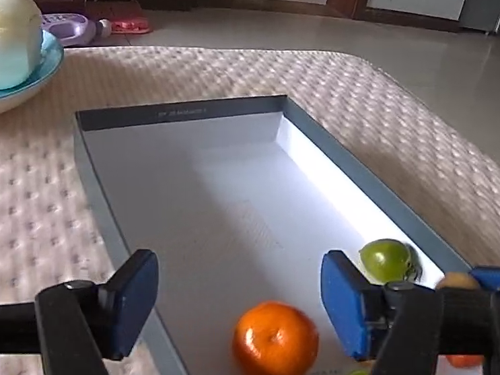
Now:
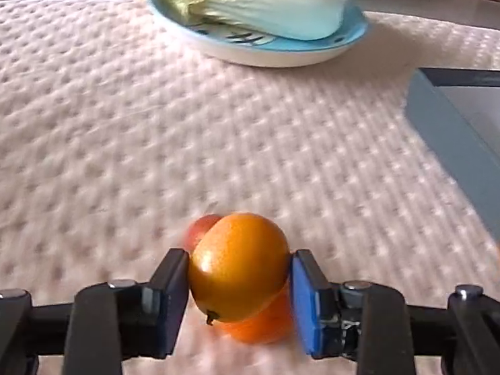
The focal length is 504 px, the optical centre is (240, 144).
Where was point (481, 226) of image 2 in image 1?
hidden
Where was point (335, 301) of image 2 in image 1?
on the gripper
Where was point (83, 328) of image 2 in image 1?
on the gripper
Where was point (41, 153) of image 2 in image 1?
out of view
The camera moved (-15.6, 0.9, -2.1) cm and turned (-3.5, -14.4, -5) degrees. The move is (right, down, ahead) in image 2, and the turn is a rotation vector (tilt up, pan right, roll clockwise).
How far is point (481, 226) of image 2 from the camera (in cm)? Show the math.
In image 1: hidden, so can't triangulate
Depth ≈ 28.9 cm
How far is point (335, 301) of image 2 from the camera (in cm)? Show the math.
In image 1: it moves with the camera, so can't triangulate
Depth ≈ 11.2 cm
